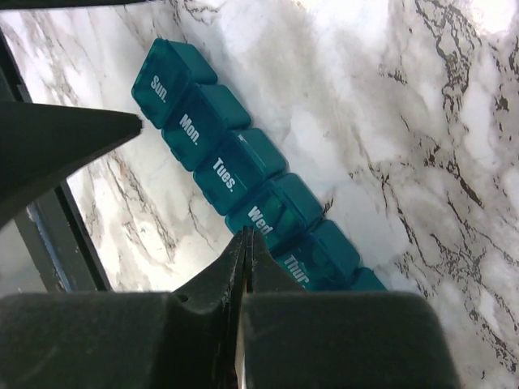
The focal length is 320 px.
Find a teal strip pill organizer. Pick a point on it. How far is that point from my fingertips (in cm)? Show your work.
Where the fingertips would meet: at (248, 238), depth ~ 14.9 cm
Teal strip pill organizer: at (284, 208), depth ~ 14.1 cm
Ahead = object depth - fingertip depth = 14.1 - 14.9 = -0.8 cm
Right of the fingertips ~ 1.6 cm
Down from the fingertips ~ -1.4 cm
Straight-line distance = sqrt(ahead**2 + right**2 + down**2) = sqrt((-0.8)**2 + 1.6**2 + (-1.4)**2) = 2.3 cm
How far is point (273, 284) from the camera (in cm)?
8.4
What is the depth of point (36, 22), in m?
0.239
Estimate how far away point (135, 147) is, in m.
0.220
